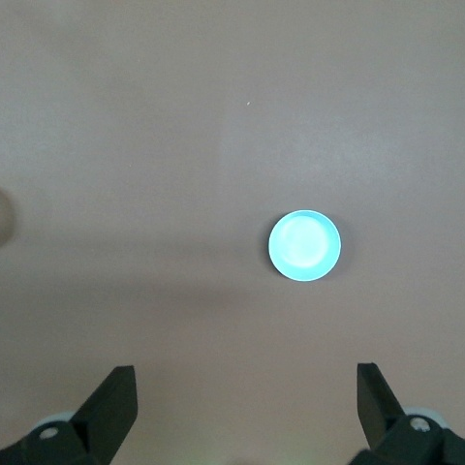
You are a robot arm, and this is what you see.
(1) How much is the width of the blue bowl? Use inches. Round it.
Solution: Looks like 5 inches.
